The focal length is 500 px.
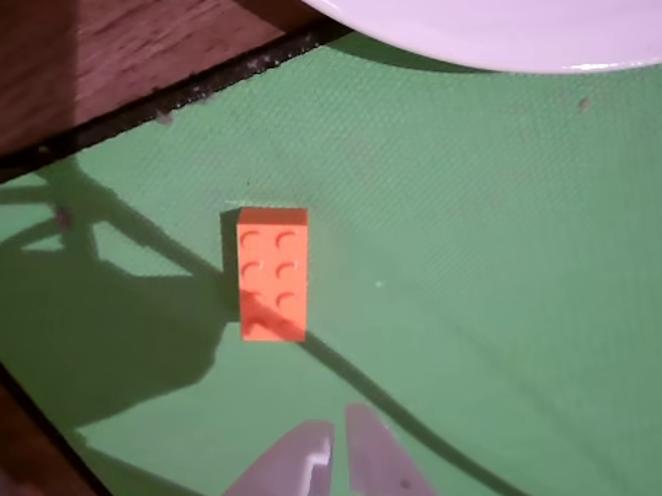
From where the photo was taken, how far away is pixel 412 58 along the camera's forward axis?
111mm

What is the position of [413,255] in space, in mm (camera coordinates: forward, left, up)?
(131, -21, -2)

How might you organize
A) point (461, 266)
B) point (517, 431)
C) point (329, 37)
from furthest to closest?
point (517, 431) > point (461, 266) > point (329, 37)

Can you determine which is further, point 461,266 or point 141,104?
point 461,266

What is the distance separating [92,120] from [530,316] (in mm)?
122

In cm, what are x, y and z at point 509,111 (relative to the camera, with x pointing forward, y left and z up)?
(11.7, -3.9, 3.0)

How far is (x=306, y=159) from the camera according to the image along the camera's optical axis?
0.388 ft

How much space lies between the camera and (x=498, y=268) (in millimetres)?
135

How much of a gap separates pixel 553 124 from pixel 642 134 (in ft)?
0.068

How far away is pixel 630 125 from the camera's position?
12.1 centimetres

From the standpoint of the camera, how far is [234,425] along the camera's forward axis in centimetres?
15.3

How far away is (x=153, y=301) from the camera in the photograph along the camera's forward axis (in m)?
0.132

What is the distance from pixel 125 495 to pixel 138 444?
24mm

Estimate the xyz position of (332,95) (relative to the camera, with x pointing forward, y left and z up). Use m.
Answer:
(0.112, 0.000, 0.034)

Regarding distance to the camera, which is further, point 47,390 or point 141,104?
point 47,390

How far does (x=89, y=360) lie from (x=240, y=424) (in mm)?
49

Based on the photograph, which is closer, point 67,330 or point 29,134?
point 29,134

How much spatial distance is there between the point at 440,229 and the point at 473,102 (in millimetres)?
31

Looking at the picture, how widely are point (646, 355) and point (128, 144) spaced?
150 millimetres

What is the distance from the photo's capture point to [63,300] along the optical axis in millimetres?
129

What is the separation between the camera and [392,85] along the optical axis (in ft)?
0.369

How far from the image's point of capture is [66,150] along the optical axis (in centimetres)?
11.3

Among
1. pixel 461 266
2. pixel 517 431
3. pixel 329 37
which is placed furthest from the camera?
pixel 517 431
